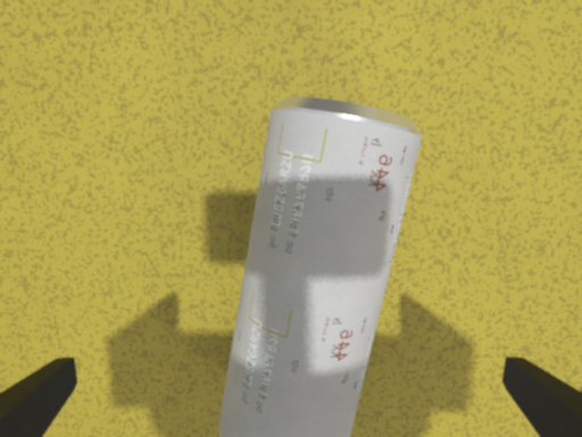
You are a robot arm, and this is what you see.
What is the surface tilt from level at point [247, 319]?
approx. 56°

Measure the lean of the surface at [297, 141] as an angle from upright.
approx. 55°

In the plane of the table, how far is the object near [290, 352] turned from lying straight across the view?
approx. 80°

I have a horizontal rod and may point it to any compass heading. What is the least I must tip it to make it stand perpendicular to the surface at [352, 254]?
approx. 73°

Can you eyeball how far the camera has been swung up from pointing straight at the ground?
approx. 11°

